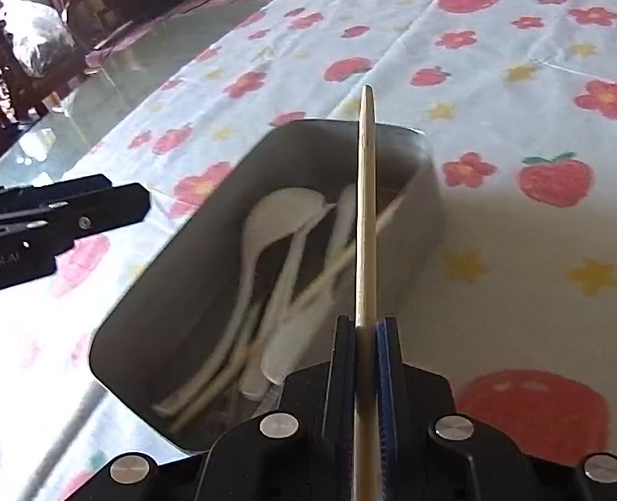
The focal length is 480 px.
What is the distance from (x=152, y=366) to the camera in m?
0.274

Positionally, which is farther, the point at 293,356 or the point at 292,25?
the point at 292,25

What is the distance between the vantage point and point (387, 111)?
38.6 centimetres

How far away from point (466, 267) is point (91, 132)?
57.8 cm

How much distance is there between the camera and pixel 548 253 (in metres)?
0.239

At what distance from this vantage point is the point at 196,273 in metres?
0.292

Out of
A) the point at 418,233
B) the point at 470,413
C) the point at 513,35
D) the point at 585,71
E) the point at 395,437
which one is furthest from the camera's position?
the point at 513,35

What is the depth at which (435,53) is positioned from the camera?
0.430 meters

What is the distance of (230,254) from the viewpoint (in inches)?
12.29

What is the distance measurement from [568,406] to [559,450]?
2.1 centimetres

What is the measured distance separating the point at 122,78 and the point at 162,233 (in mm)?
517

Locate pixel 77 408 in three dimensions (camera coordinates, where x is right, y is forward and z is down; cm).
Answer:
(-15.7, 28.3, 10.7)

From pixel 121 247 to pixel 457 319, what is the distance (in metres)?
0.285

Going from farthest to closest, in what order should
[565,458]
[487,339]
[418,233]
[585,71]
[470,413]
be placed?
1. [585,71]
2. [418,233]
3. [487,339]
4. [470,413]
5. [565,458]

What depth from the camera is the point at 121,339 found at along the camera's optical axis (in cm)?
25.4

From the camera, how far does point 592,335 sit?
0.649 feet

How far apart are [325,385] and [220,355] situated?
0.184 meters

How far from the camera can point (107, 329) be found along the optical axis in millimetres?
246

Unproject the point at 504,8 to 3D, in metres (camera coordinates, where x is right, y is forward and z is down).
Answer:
(0.217, 0.460, -0.274)

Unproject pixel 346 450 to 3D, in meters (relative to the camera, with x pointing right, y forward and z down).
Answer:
(0.006, 0.080, 0.036)

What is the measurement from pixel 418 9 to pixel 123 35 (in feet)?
4.400

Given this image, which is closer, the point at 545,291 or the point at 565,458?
the point at 565,458

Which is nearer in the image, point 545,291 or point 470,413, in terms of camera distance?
point 470,413
